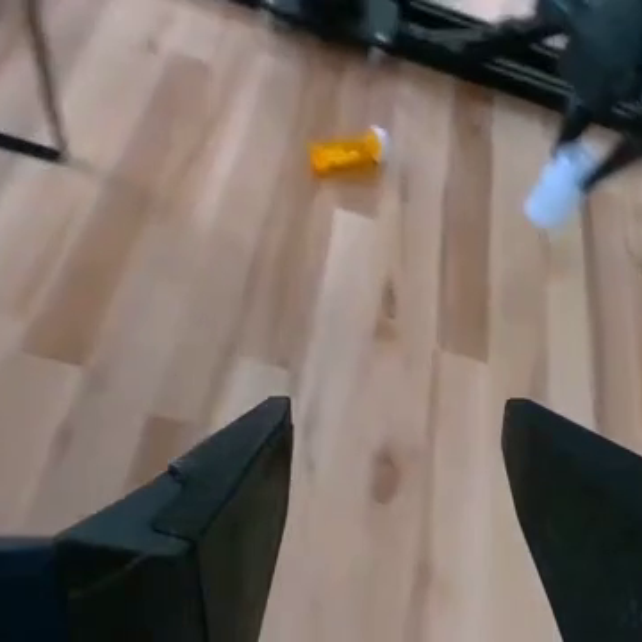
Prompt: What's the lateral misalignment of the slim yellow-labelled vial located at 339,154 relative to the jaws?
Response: About 2.6cm to the left.

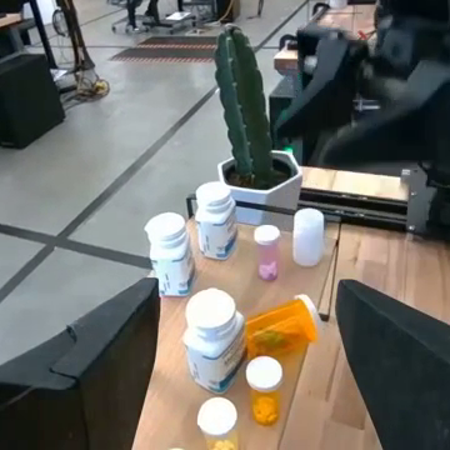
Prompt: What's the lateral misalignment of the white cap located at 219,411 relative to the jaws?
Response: About 1.1cm to the left.

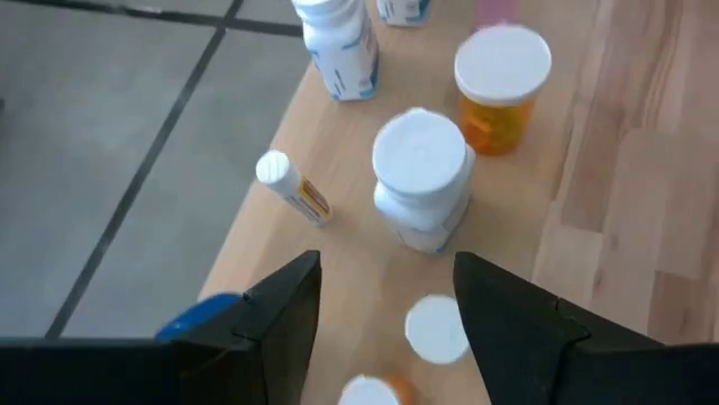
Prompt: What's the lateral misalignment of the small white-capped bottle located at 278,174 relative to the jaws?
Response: About 5.3cm to the left.

